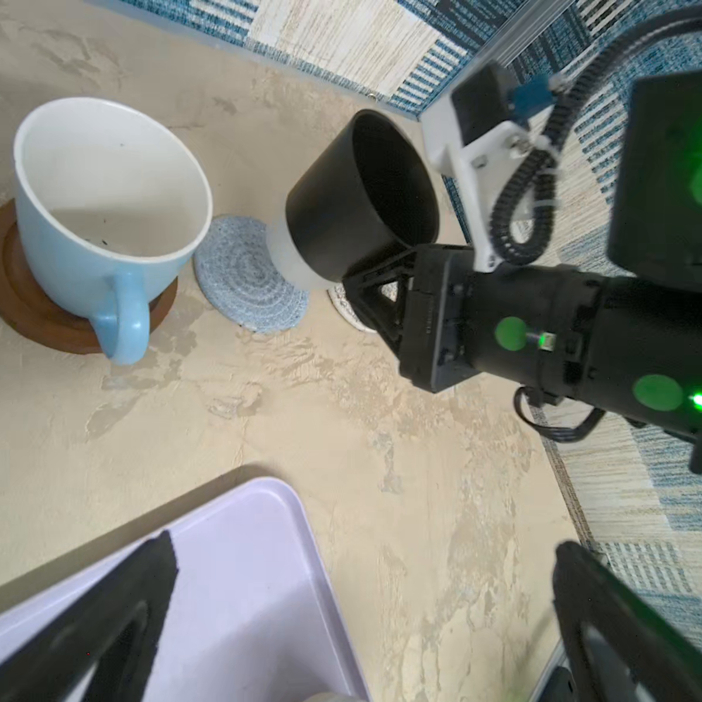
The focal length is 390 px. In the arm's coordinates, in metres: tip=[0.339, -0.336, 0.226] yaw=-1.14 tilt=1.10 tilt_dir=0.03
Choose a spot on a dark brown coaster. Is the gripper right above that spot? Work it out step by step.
Dark brown coaster: pixel (27, 310)
Going straight down, the gripper lands at: (144, 568)
Gap right in the picture ≈ -0.097 m
Gap up in the picture ≈ 0.126 m
Picture right, in the arm's axes = (cos(yaw), sin(yaw)) = (cos(-1.14), sin(-1.14)) = (0.418, -0.909)
Picture up, in the arm's axes = (-sin(yaw), cos(yaw)) = (0.909, 0.418)
Move = gap right × picture right + gap up × picture up = -0.097 × (0.418, -0.909) + 0.126 × (0.909, 0.418) = (0.074, 0.141) m
New position = tip + move = (0.339, -0.336) + (0.074, 0.141) = (0.413, -0.195) m
Distance to move = √(0.074² + 0.141²) = 0.159 m
Lined up (within 0.02 m)? 0.159 ≥ 0.02, so no
